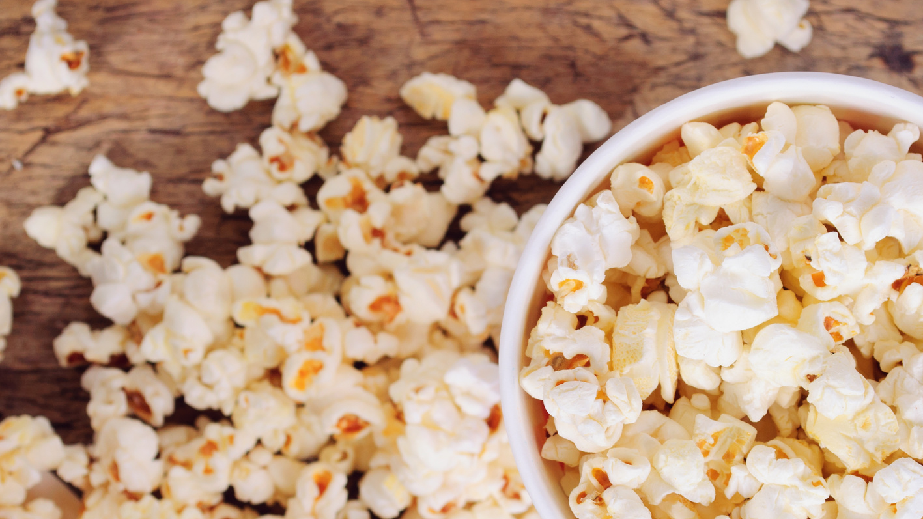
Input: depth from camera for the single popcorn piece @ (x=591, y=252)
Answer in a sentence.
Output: It's 9.7 in away.
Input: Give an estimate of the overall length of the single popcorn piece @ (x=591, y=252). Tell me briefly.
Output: Maybe 1.0 in.
